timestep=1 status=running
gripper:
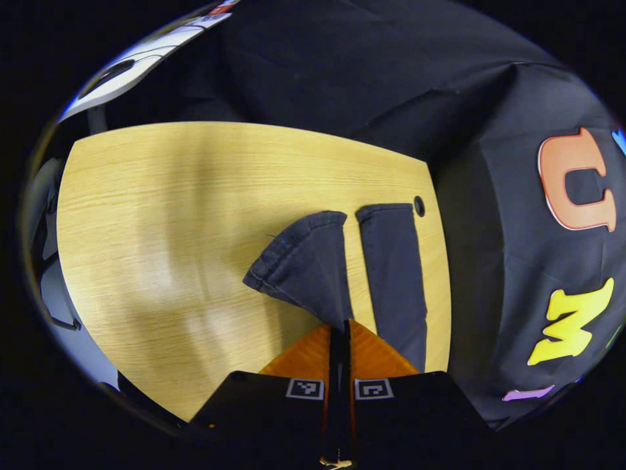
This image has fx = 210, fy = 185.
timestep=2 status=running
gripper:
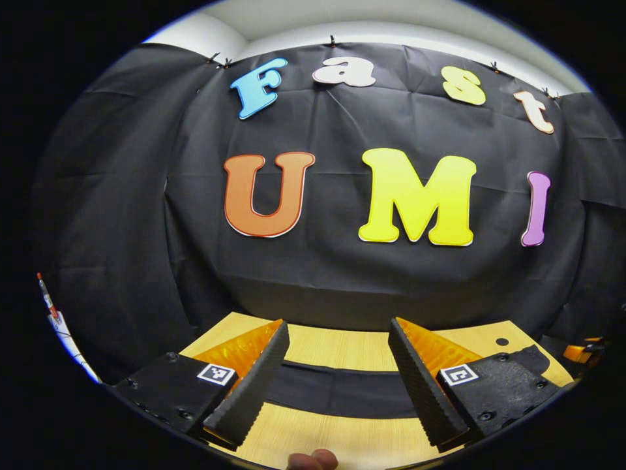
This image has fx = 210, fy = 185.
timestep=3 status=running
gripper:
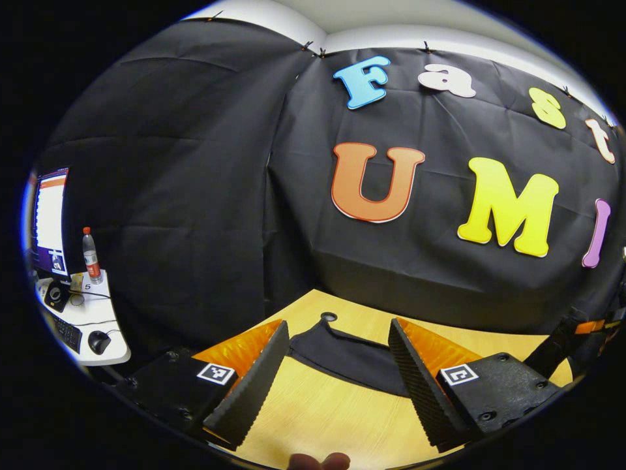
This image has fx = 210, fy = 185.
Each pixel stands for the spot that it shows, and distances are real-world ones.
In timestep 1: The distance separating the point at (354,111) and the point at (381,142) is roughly 6.4 inches.
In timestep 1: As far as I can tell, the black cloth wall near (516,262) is 13.7 inches from the camera.
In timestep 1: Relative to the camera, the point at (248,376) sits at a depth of 2.6 inches.
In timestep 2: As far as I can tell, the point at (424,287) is 21.0 inches from the camera.
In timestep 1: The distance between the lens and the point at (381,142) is 25.7 inches.
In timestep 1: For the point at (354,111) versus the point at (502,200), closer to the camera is the point at (502,200).
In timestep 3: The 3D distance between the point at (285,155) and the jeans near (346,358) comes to 32.0 inches.
